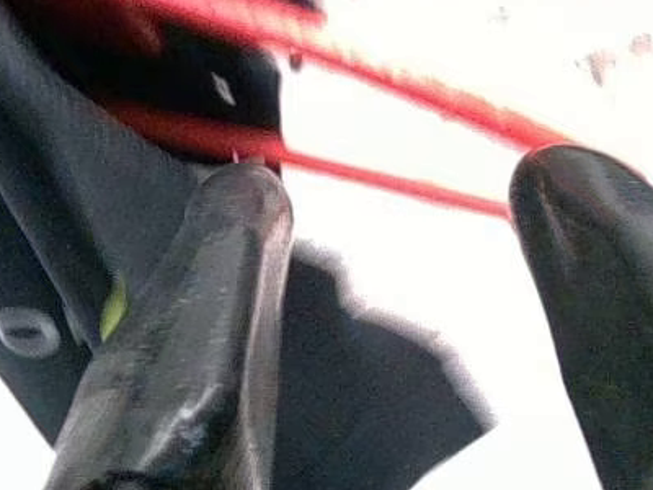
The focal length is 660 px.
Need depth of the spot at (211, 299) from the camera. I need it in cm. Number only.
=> 6.3
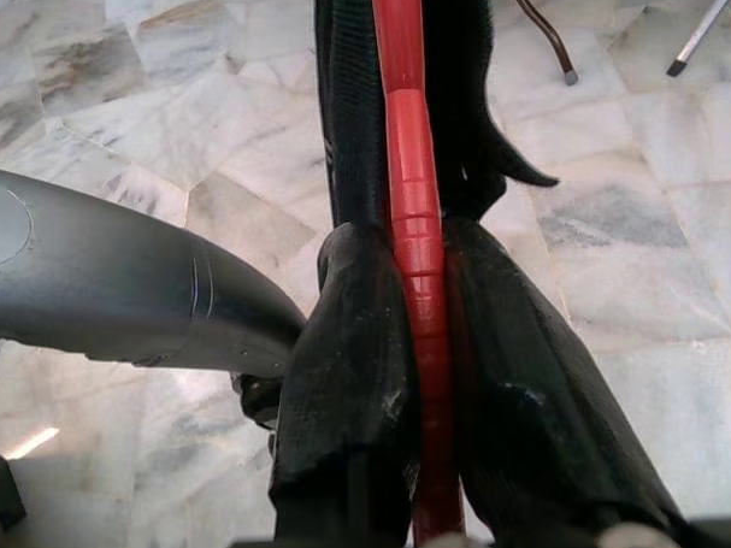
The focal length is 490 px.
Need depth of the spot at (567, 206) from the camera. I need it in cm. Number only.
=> 94.4
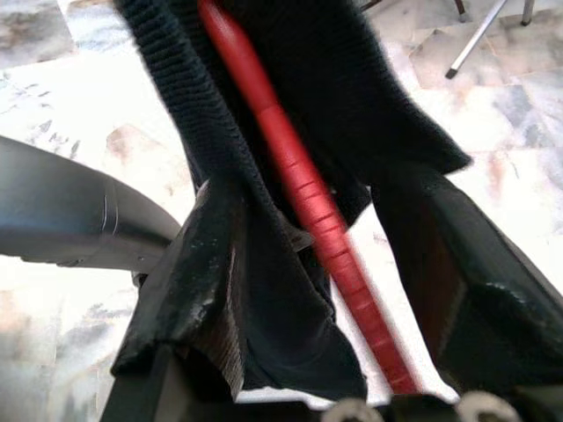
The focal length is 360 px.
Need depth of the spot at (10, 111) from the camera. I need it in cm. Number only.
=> 113.4
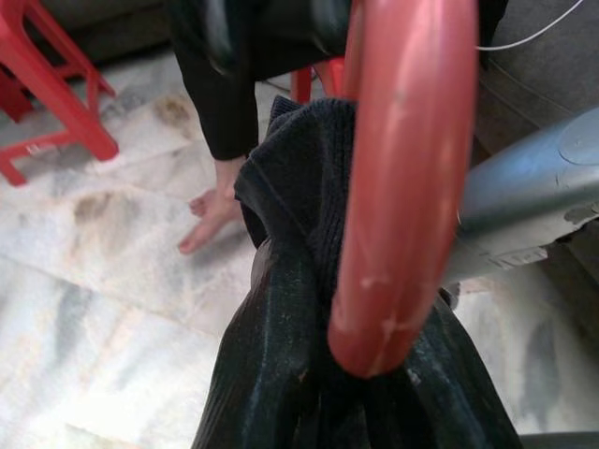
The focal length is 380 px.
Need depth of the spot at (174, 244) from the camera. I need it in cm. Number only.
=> 97.3
